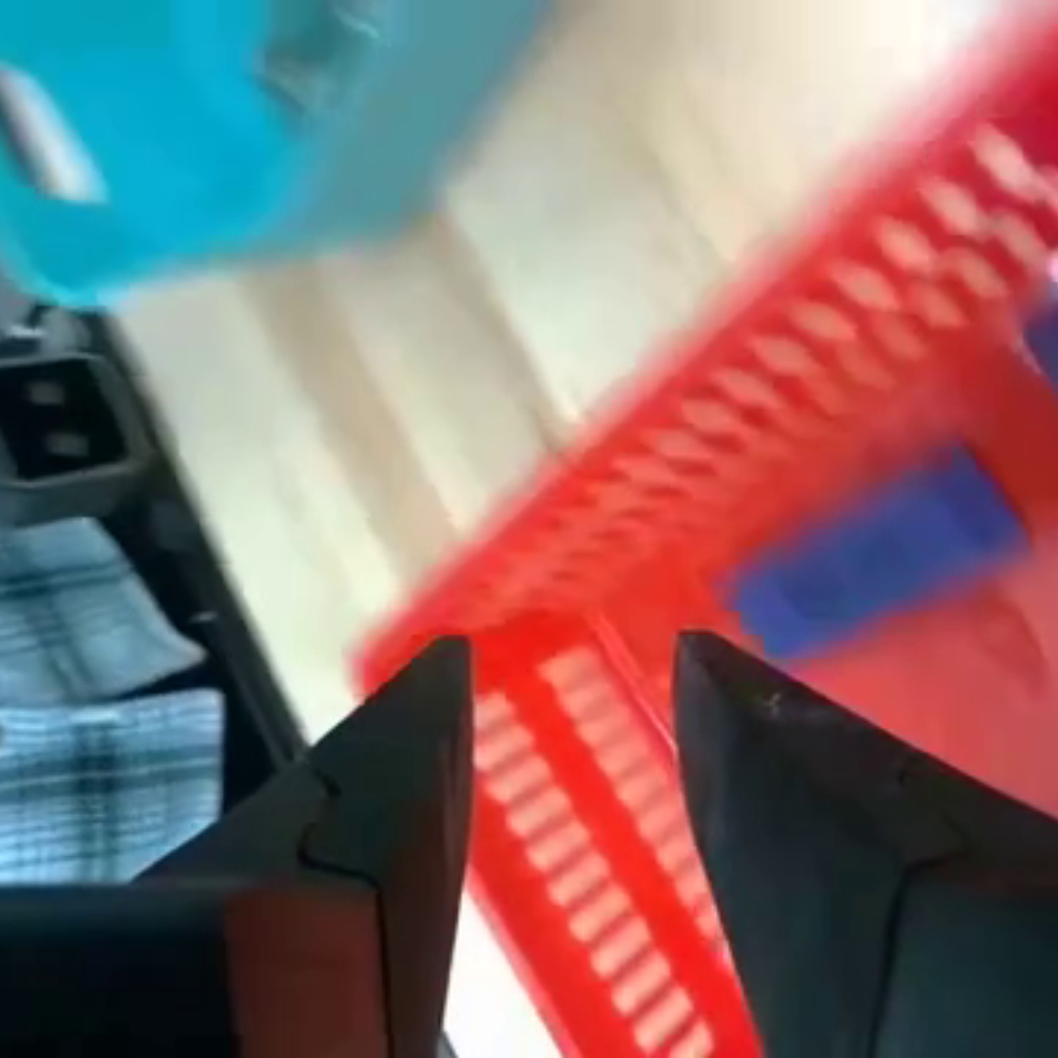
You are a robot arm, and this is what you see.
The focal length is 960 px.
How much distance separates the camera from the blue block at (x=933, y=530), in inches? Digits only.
6.2
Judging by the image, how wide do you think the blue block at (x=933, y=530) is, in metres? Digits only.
0.019
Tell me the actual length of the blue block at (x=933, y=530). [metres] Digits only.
0.049
